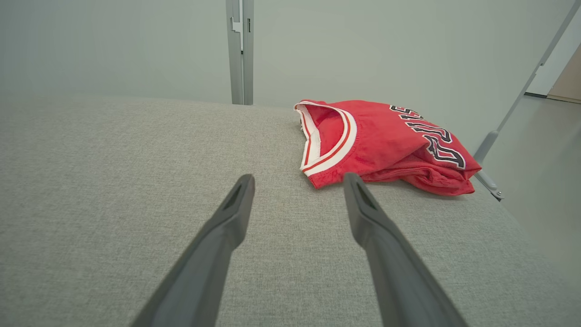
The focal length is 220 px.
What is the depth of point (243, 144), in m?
0.323
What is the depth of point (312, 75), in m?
0.744
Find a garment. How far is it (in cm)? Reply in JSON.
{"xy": [372, 140], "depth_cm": 27.4}
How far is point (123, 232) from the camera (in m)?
0.198
